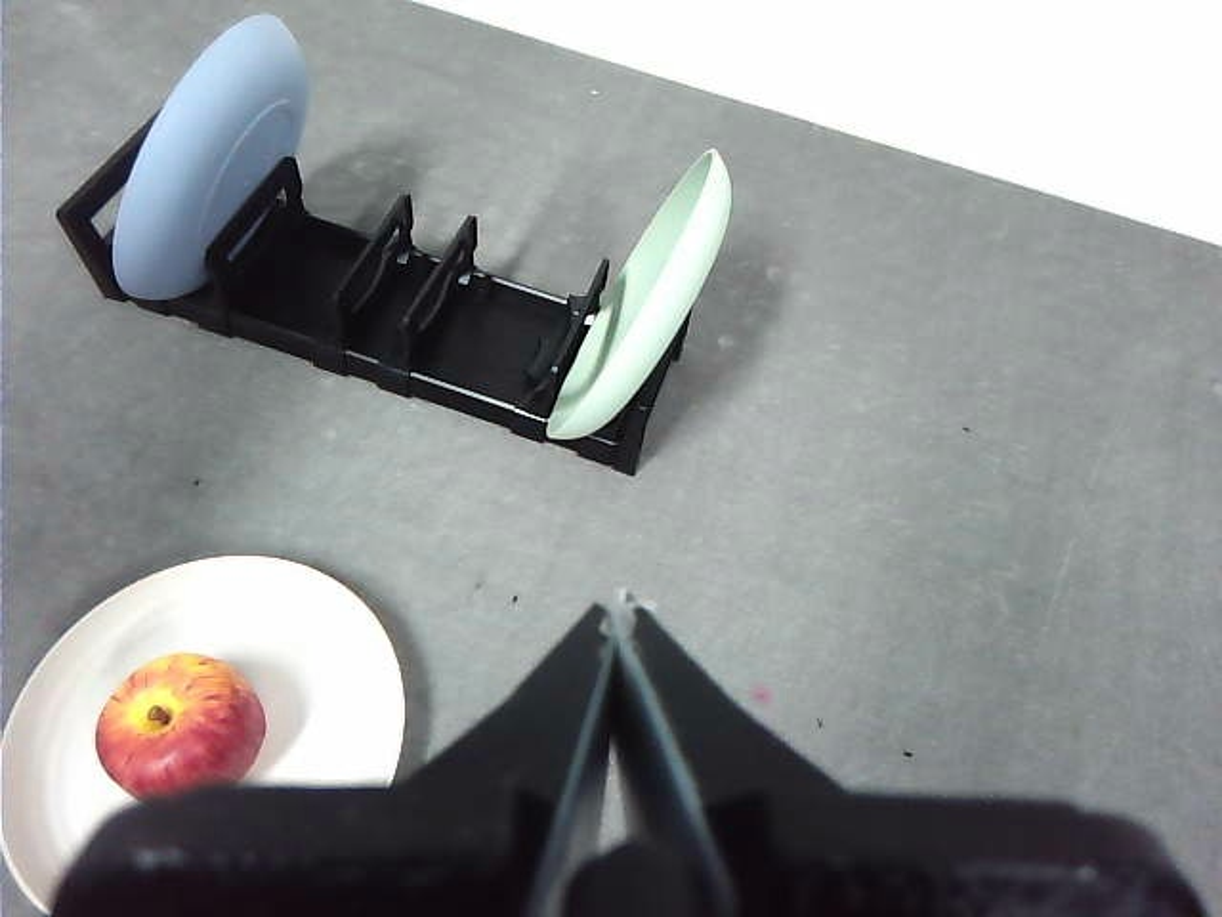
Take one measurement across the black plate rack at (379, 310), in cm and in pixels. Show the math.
True span ~ 13.0 cm
Opposite edges: (338, 373), (396, 201)
Span in the image = sqrt((396 - 338)**2 + (373 - 201)**2) = 182 px
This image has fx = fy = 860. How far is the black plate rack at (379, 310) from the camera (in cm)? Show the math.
Distance from the camera = focal length * true span / span in the image = 860 * 13.0 / 182 = 61.4 cm
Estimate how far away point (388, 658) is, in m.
0.504
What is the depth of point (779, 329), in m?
0.666
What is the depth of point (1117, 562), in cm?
58.8
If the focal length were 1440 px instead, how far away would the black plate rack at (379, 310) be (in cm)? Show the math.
Distance from the camera = focal length * true span / span in the image = 1440 * 13.0 / 182 = 102.9 cm
